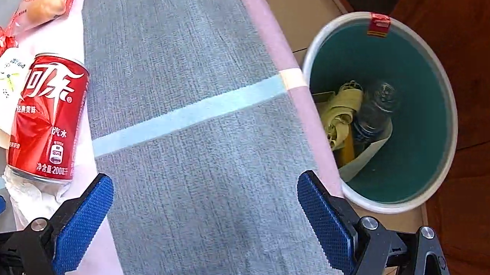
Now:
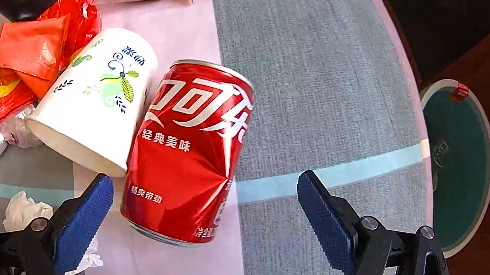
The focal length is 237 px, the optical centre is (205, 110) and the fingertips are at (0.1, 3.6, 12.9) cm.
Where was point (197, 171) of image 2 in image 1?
[37, 124]
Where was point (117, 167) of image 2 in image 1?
[8, 135]
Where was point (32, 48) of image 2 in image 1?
out of view
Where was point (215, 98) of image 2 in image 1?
[44, 73]
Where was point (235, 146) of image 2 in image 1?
[60, 103]
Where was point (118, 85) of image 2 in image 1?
[5, 82]
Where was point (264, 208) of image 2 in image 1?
[112, 159]
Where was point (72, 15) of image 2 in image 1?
out of view
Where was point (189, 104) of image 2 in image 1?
[32, 82]
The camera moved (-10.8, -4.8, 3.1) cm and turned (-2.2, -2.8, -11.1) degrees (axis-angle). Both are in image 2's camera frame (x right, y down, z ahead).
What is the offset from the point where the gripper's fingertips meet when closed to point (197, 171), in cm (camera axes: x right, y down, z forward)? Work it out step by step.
In image 1: (37, 124)
Lens distortion: too large to triangulate
Estimated depth: about 11.2 cm
Right of the camera = (x - centre x) * depth / focal length = (197 - 205) * 11.2 / 237 = -0.4 cm
Down from the camera = (y - centre y) * depth / focal length = (171 - 110) * 11.2 / 237 = 2.9 cm
Offset = (right, down, depth) - fingertips = (-0.4, 2.9, 11.2) - (0.1, 3.6, 12.9) = (-0.5, -0.7, -1.7) cm
Between the fingers? maybe
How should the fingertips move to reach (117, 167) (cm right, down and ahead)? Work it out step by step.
In image 1: (8, 135)
Lens distortion: too large to triangulate
Estimated depth: about 12.2 cm
Right of the camera: about -4.9 cm
Down from the camera: about 3.2 cm
Offset = (right, down, depth) - fingertips = (-4.9, 3.2, 12.2) - (0.1, 3.6, 12.9) = (-5.0, -0.4, -0.7) cm
Between the fingers? maybe
